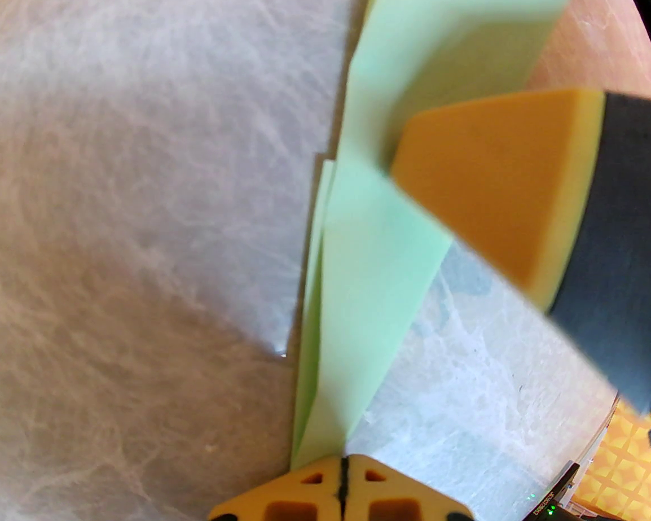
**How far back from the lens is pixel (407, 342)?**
about 0.092 m

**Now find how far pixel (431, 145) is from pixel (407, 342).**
about 0.049 m

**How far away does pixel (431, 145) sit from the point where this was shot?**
about 0.067 m

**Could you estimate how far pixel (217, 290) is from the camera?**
about 0.062 m

